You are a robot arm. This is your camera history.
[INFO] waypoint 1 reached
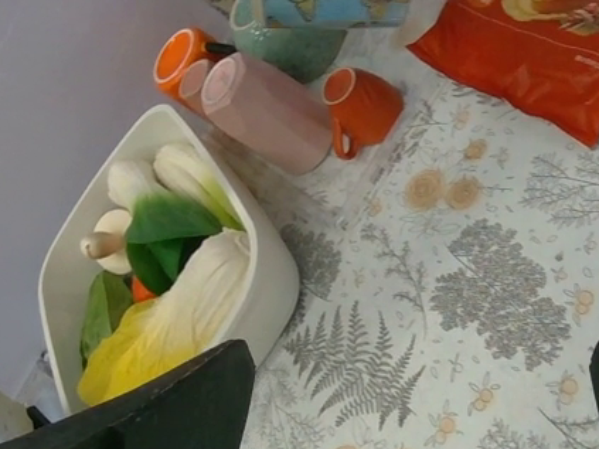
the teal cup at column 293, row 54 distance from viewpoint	653 mm
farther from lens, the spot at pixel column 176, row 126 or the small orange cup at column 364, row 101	the spot at pixel column 176, row 126
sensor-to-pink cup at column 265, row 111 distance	579 mm
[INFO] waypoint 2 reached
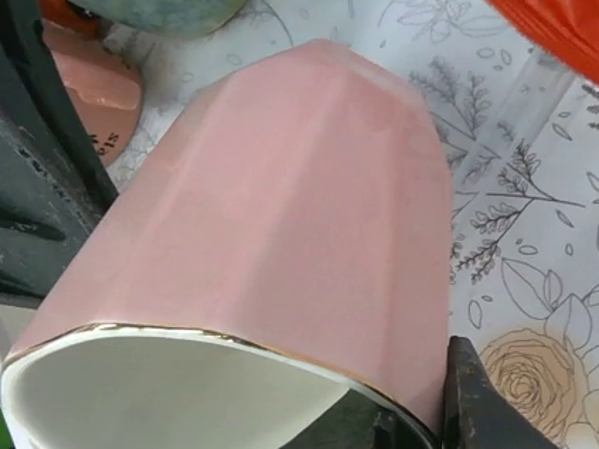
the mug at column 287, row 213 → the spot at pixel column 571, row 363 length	122 mm
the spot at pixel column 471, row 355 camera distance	122 mm
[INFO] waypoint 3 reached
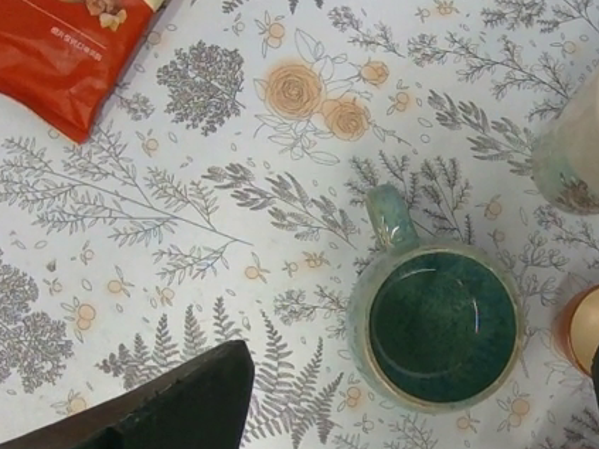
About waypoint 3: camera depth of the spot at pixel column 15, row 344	429 mm
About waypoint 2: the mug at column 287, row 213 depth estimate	110 mm
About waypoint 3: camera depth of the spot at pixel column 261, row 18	445 mm
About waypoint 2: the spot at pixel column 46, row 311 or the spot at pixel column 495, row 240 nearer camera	the spot at pixel column 46, row 311
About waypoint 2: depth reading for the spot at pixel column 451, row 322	210 mm
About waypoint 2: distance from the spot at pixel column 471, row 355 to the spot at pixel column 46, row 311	79 mm
